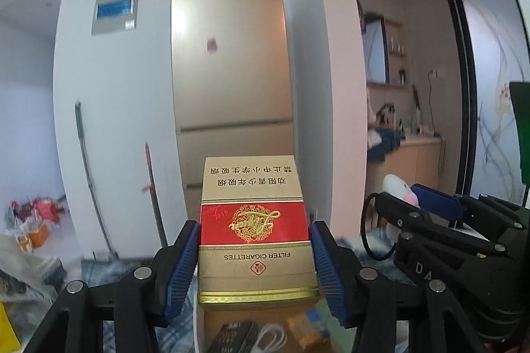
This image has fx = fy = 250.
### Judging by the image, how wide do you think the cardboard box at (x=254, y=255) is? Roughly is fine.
52 millimetres

